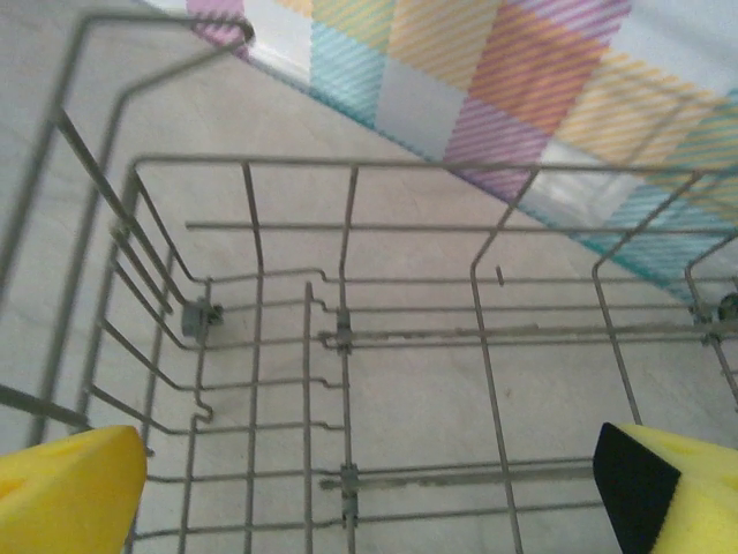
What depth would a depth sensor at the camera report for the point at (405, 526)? 32.0 cm.
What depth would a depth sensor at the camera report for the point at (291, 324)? 38.2 cm.
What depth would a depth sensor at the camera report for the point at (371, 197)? 45.4 cm.
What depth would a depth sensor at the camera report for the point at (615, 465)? 8.6 cm.
